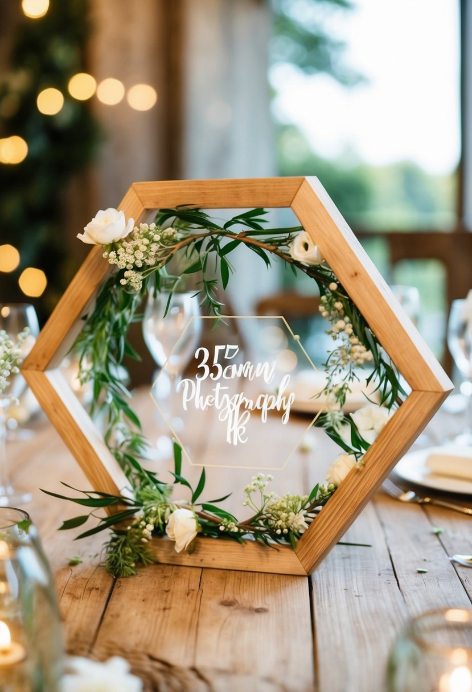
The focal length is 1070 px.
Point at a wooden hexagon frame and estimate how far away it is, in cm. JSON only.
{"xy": [361, 295], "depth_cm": 79.9}
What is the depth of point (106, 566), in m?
0.832
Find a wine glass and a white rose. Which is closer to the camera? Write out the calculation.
Wine glass: at (172, 340), depth: about 111.5 cm
White rose: at (106, 227), depth: about 82.9 cm
Depths: 82.9 < 111.5
Answer: white rose
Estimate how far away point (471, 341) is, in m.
1.076
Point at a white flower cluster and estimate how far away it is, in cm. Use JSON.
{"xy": [342, 332], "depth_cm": 83.0}
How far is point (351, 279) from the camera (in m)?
0.802
